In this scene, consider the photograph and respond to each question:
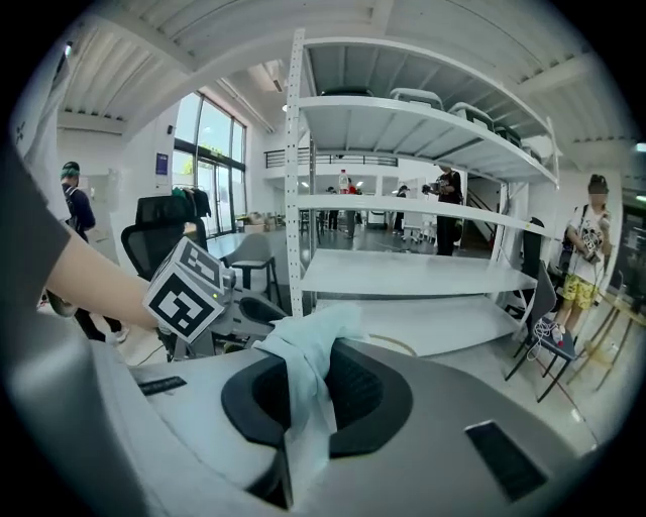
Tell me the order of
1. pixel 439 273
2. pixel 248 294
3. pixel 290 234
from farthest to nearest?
pixel 439 273 > pixel 290 234 > pixel 248 294

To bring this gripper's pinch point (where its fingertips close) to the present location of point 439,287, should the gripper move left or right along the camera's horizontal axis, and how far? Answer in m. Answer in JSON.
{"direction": "right", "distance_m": 0.585}

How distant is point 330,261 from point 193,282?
86.5cm

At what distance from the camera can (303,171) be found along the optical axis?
18.466 ft

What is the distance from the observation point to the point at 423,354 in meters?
0.763

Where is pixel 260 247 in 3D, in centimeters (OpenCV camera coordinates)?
(-56.1, -8.5, 133.1)

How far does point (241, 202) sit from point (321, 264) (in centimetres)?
583.0

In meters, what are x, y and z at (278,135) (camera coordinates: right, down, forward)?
(-1.818, -4.970, 5.144)

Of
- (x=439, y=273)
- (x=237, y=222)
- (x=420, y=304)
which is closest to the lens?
(x=439, y=273)

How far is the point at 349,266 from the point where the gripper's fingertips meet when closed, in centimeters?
79.6

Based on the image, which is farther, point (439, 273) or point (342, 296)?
point (342, 296)

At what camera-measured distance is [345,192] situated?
0.972 m

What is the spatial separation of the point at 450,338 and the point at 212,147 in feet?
20.775

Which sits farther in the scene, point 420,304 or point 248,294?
point 420,304

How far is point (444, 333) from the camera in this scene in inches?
34.77

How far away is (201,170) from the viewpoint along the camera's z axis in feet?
10.920

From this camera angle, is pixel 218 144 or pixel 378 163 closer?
pixel 218 144

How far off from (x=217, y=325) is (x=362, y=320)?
3.721ft

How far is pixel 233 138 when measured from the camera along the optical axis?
4149 millimetres

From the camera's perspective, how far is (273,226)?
5822 millimetres

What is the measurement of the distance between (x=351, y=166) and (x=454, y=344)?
6.656 m

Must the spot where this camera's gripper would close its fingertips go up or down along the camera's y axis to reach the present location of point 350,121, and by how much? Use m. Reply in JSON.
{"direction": "up", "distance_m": 0.717}

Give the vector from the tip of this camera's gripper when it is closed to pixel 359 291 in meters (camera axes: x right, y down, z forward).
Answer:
(0.176, 0.102, 0.564)

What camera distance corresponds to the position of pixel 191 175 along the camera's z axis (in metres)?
2.999

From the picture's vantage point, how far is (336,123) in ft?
2.050

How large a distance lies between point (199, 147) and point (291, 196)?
4.934 metres

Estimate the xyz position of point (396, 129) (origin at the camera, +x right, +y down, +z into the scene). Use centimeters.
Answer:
(39.6, -68.6, 63.1)
